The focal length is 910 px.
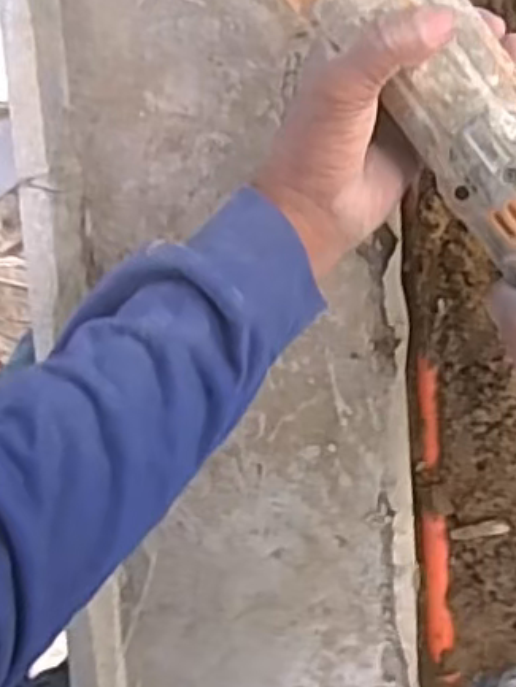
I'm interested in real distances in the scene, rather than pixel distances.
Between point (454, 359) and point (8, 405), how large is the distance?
310mm

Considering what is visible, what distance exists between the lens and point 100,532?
38.7 cm

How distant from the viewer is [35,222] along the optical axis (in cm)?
51.7

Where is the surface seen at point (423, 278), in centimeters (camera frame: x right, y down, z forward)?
(10.9, -4.3, 58.2)

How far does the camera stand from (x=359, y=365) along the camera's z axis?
0.53 meters

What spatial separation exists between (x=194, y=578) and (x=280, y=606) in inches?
2.15

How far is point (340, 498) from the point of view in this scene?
1.784 feet

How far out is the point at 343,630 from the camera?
0.56 meters

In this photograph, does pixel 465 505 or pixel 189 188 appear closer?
pixel 189 188

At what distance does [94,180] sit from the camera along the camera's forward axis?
0.54m

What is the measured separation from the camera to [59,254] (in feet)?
1.72

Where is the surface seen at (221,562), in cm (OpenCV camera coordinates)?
(-2.0, 13.1, 55.9)

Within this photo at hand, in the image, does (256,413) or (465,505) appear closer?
(256,413)

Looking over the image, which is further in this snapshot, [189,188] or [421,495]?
[421,495]

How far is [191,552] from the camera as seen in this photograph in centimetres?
56.3

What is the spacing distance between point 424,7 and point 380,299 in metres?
0.18

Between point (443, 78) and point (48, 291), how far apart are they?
0.25 metres

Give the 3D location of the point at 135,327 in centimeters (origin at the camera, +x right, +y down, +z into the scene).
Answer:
(-5.2, -0.7, 40.5)

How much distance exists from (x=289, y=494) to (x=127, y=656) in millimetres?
146

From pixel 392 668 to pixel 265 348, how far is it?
0.25m

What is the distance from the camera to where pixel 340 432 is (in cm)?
53.7
